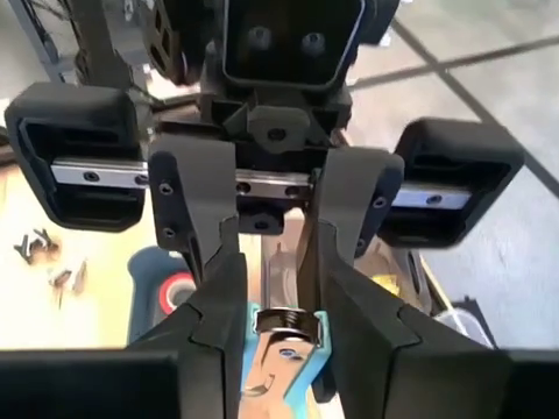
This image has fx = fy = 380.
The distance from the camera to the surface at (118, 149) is 15.1 centimeters.
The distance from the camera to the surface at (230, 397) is 7.2 centimeters.
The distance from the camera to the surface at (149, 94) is 71.3 centimeters.
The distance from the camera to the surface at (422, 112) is 205.7 centimeters.
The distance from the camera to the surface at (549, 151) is 192.5 centimeters.
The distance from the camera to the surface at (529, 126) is 202.3 centimeters.
